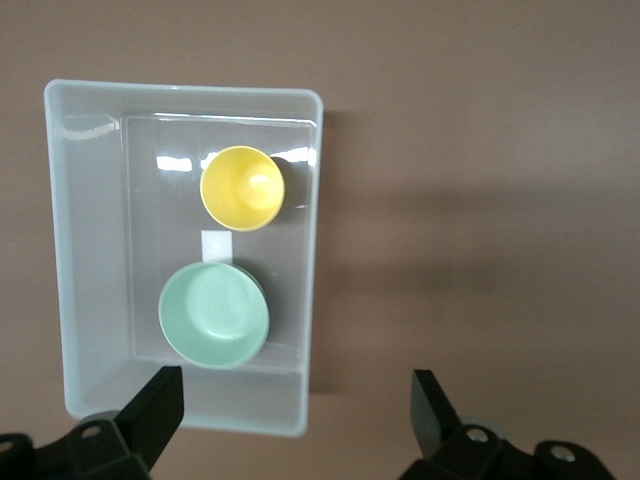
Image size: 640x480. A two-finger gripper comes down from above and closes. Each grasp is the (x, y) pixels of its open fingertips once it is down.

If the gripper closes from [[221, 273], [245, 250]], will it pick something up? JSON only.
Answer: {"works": true}

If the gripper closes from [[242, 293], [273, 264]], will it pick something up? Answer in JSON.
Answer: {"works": true}

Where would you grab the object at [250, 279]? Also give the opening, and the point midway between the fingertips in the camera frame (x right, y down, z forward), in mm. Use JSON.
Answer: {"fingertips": [[247, 285], [264, 270]], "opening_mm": 28, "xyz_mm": [-76, 38, 441]}

